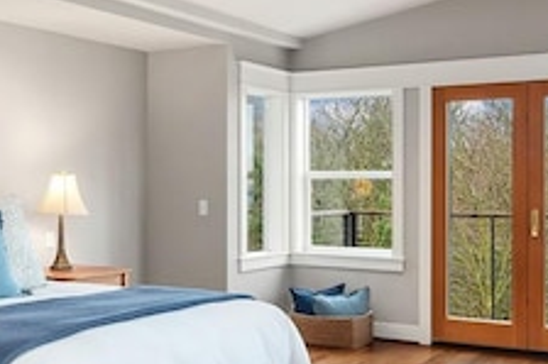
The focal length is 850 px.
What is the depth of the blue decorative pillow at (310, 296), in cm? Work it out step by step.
Endpoints: (288, 294), (344, 291)
Physical span: about 41.1 cm
Apparent span = sqrt((344 - 288)^2 + (294 - 291)^2) = 56 px
Depth = focal length * physical span / apparent span = 850 * 41.1 / 56 = 623.8 cm
